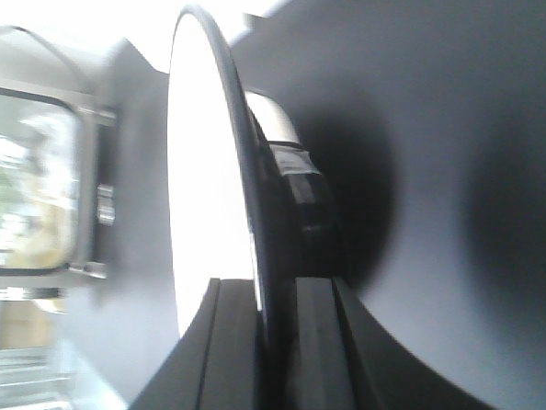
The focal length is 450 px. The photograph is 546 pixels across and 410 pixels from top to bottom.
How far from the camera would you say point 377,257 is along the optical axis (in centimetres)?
33.9

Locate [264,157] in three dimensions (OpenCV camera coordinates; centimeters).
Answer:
(-0.2, -1.3, 12.4)

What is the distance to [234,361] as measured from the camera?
0.263ft

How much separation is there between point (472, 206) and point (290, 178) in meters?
0.122

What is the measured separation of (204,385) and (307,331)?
0.023 metres

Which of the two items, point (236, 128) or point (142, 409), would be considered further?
point (236, 128)

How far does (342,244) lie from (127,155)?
0.804m

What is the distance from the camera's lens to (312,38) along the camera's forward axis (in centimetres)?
43.7

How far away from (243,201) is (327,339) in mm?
44

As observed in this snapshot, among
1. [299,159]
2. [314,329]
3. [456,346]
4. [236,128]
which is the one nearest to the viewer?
[314,329]

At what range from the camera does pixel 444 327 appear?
285 mm

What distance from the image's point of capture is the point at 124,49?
1.045 m

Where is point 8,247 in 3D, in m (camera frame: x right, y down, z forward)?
(-0.556, 0.090, 0.974)

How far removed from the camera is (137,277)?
2.736 feet

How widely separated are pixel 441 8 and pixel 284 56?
7.90 inches

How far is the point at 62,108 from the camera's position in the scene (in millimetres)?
1025

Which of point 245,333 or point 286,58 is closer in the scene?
point 245,333

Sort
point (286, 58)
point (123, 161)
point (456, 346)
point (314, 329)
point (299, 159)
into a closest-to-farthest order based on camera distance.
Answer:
point (314, 329)
point (299, 159)
point (456, 346)
point (286, 58)
point (123, 161)

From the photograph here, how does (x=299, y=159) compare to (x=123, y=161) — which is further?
(x=123, y=161)

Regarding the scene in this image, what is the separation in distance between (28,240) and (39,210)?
68mm

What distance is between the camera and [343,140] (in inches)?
15.20

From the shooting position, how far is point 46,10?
0.974m

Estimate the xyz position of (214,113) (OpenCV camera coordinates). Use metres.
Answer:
(-0.027, -0.042, 0.210)
